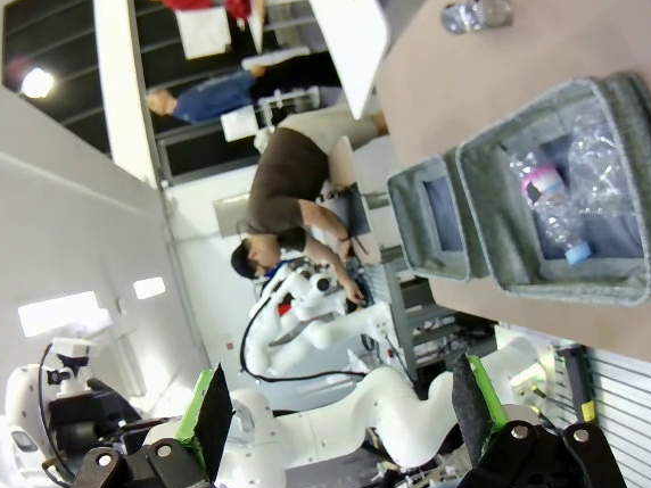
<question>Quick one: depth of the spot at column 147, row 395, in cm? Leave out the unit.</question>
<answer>329.6</answer>
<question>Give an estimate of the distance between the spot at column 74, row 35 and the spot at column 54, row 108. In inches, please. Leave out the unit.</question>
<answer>49.9</answer>
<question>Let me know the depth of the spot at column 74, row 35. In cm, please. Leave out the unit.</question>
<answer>512.4</answer>
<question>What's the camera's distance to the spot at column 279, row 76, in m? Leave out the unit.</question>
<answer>3.005</answer>
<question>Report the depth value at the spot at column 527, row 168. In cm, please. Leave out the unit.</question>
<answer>48.1</answer>
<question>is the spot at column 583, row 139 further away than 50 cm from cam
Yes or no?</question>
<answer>No</answer>
